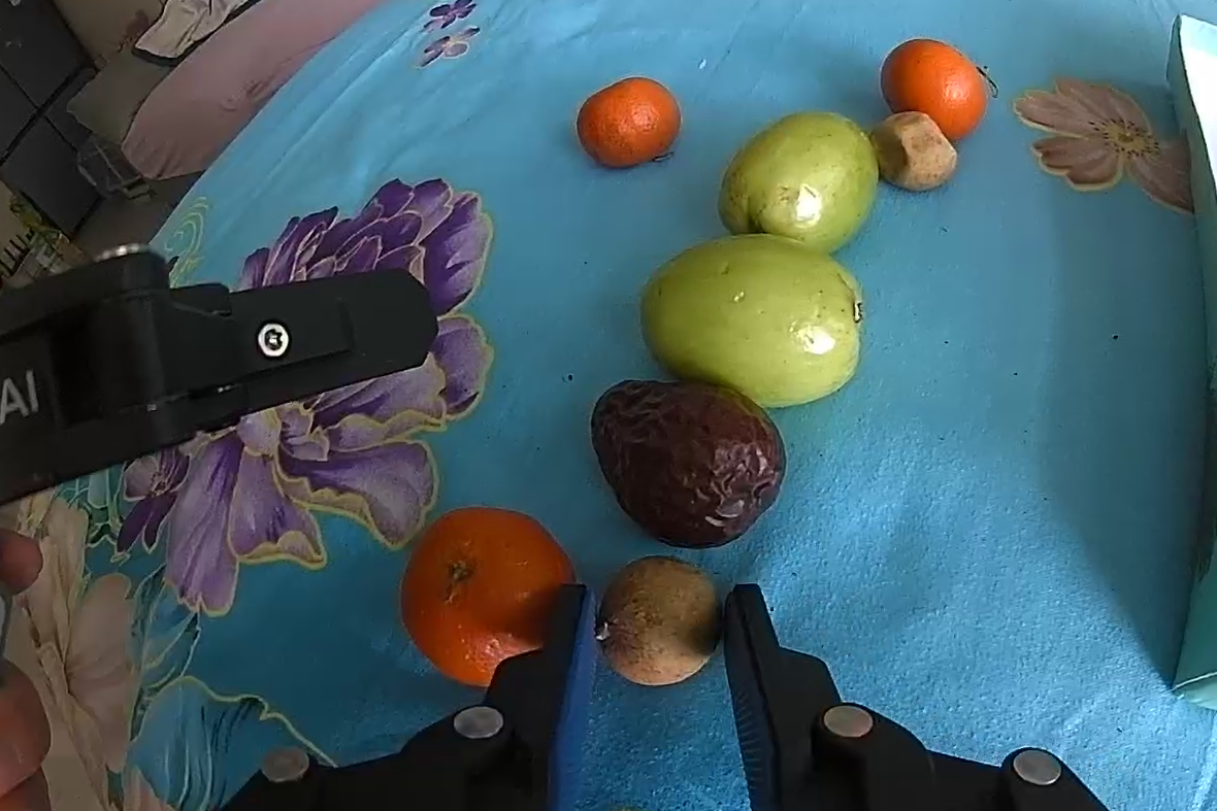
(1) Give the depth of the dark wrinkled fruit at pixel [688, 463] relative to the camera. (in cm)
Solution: 11.9 centimetres
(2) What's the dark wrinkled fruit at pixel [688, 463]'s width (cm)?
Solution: 3.9 centimetres
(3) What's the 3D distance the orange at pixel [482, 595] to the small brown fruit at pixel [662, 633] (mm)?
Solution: 35 millimetres
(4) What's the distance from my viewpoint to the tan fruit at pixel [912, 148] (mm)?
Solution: 153 millimetres
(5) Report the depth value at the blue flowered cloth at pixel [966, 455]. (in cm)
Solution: 12.5 centimetres
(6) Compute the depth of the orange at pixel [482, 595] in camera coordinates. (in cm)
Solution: 11.7 centimetres
